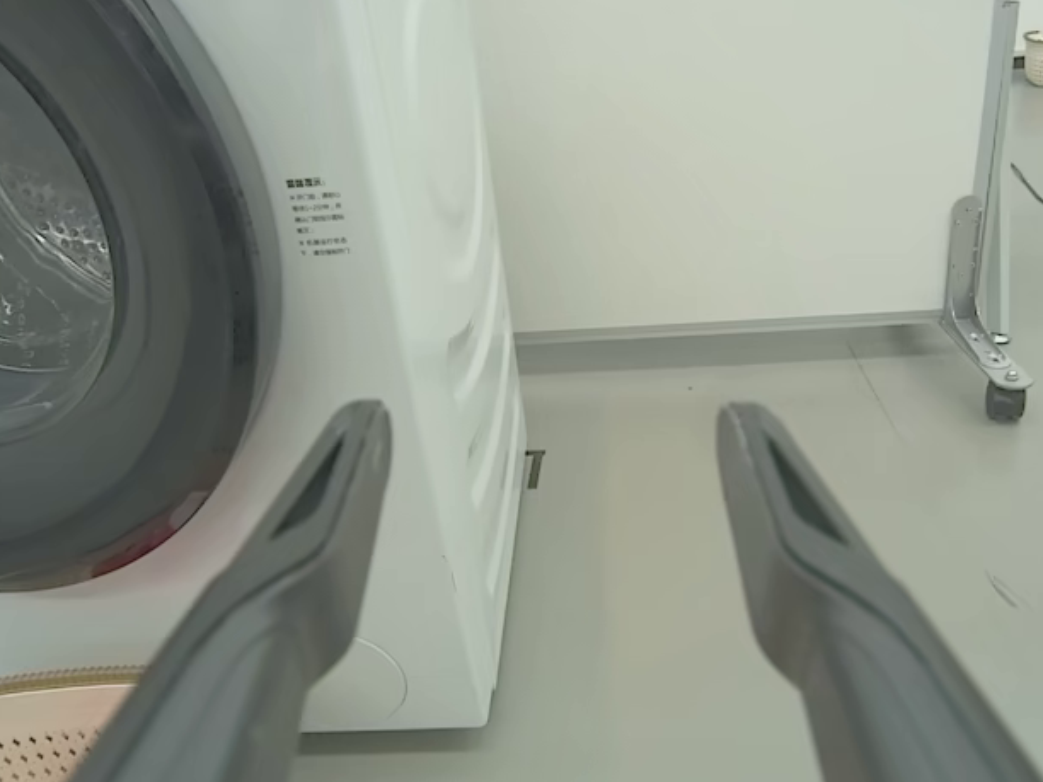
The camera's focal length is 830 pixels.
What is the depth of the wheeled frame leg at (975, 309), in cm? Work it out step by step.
Real size ≈ 25.8 cm
Opposite edges: (951, 222), (1006, 421)
Size in the image = √((1006 − 951)² + (421 − 222)²) = 206 px
Depth = focal length × real size / size in the image = 830 × 25.8 / 206 = 104.0 cm
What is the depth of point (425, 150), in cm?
56.1
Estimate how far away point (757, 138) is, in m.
0.987
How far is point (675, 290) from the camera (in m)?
1.106
